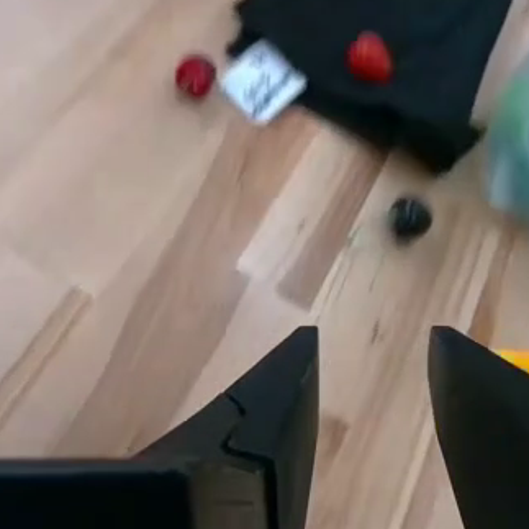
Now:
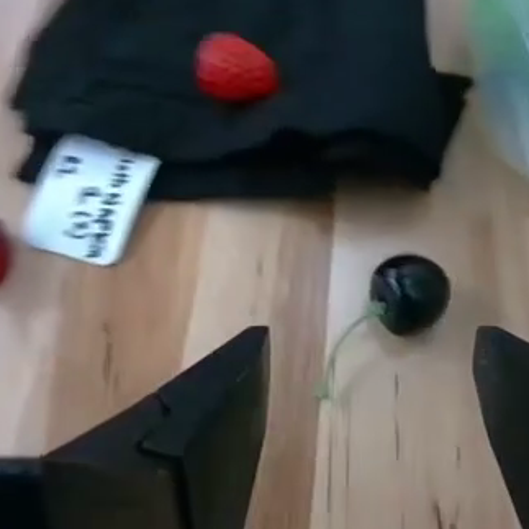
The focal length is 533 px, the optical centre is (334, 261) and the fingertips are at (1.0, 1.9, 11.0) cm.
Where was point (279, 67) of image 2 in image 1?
[392, 71]
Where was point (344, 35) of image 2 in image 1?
[434, 72]
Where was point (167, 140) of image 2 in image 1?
[319, 75]
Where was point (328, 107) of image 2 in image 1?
[415, 105]
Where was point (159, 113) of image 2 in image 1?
[319, 59]
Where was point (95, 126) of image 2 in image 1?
[282, 45]
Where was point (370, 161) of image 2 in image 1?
[423, 141]
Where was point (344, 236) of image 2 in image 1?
[386, 174]
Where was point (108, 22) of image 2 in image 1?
out of view
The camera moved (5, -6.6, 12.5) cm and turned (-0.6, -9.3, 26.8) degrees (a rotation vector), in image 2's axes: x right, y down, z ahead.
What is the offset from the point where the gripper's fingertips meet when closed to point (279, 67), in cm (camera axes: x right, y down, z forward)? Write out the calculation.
Match in image 1: (392, 71)
Lens distortion: small
Without the rotation = (392, 71) rotated by (0.6, 9.3, -26.8) degrees = (382, 36)
Disparity in x = 382 - 279 = 103 px
Pixels from centre = 382 - 334 = 48 px
Depth = (focal length * move right - pixels from centre * move ahead) / disparity = (533 * 5 - 48 * 12.5) / 103 = (2665 - 600) / 103 = 2065 / 103 = 20.0 cm
Right of the camera = (x - centre x) * depth / focal length = (279 - 334) * 20.0 / 533 = -2.1 cm
Down from the camera = (y - centre y) * depth / focal length = (67 - 261) * 20.0 / 533 = -7.3 cm
From the fingertips = (right, down, depth) - fingertips = (-2.1, -7.3, 20.0) - (1.0, 1.9, 11.0) = (-3.1, -9.2, 9.0) cm
Would closing now pinch that exact spot? no
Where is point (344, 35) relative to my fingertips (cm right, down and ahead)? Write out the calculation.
Match in image 1: (434, 72)
Lens distortion: small
Without the rotation = (434, 72) rotated by (0.6, 9.3, -26.8) degrees = (422, 14)
Disparity in x = 422 - 344 = 78 px
Pixels from centre = 422 - 334 = 88 px
Depth = (focal length * move right - pixels from centre * move ahead) / disparity = (533 * 5 - 88 * 12.5) / 78 = (2665 - 1100) / 78 = 1565 / 78 = 20.1 cm
Right of the camera = (x - centre x) * depth / focal length = (344 - 334) * 20.1 / 533 = 0.4 cm
Down from the camera = (y - centre y) * depth / focal length = (35 - 261) * 20.1 / 533 = -8.5 cm
From the fingertips = (right, down, depth) - fingertips = (0.4, -8.5, 20.1) - (1.0, 1.9, 11.0) = (-0.6, -10.4, 9.1) cm
Would closing now pinch that exact spot? no
